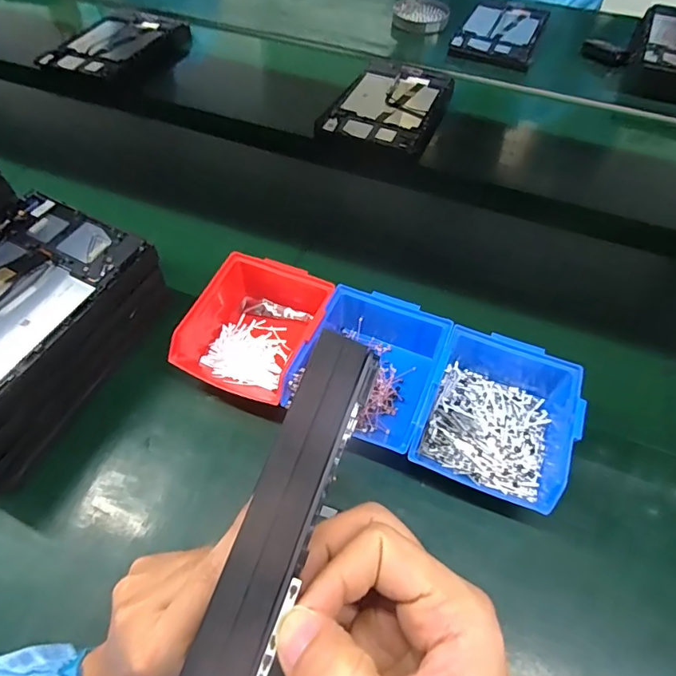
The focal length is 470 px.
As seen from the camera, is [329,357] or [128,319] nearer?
[329,357]

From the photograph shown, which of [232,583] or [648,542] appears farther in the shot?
[648,542]

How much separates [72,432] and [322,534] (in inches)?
13.64

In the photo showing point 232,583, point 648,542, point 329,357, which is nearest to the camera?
point 232,583

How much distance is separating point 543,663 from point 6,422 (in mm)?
459

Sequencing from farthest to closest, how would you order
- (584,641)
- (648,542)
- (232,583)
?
(648,542), (584,641), (232,583)

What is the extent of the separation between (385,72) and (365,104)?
0.362 ft

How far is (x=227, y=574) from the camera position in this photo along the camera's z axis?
0.541 ft

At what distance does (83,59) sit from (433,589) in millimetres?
970

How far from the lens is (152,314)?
0.491 m

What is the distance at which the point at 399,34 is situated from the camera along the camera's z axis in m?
1.049

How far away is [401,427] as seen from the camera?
1.440 ft

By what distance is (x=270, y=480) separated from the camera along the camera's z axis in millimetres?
178

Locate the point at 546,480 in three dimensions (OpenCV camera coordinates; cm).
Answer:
(17.9, 12.2, 40.4)

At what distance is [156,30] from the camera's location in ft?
2.860

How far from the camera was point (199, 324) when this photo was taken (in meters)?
0.504

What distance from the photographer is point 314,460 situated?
183 millimetres

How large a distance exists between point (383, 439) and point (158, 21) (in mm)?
887

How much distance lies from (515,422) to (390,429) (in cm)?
11.6

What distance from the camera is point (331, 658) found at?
0.141 meters

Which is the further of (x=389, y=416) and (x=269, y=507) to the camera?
(x=389, y=416)

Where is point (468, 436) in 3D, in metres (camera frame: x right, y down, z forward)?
(0.121, 0.091, 0.435)

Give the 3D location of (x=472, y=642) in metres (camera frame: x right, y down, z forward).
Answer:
(0.047, 0.106, 0.163)
